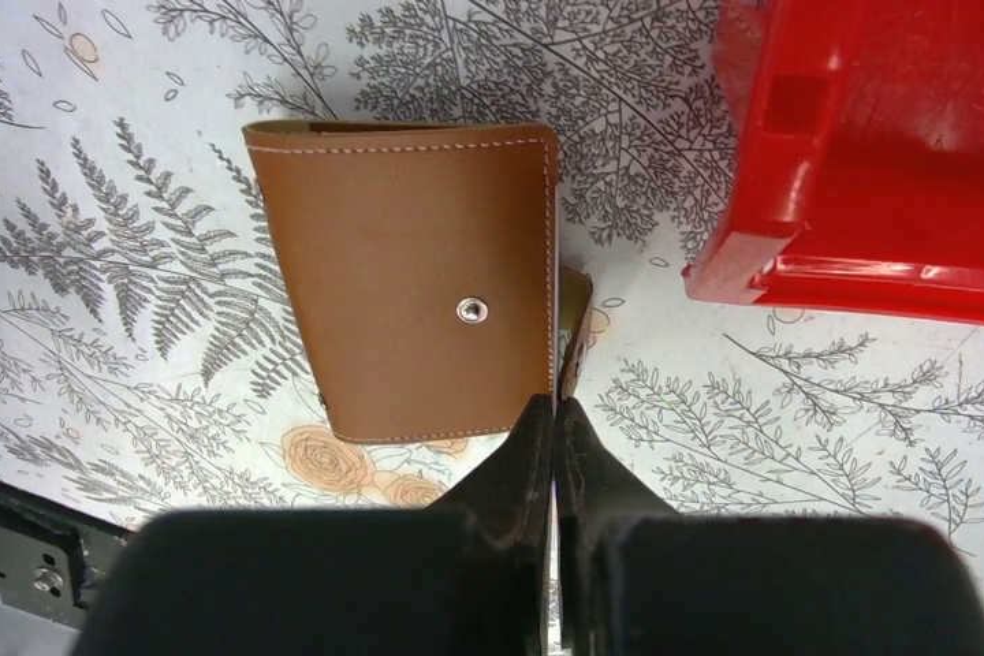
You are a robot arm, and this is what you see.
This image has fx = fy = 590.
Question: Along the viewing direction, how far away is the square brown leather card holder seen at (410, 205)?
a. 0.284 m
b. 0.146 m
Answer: b

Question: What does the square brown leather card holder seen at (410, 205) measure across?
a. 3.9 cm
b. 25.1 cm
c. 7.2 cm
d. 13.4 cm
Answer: c

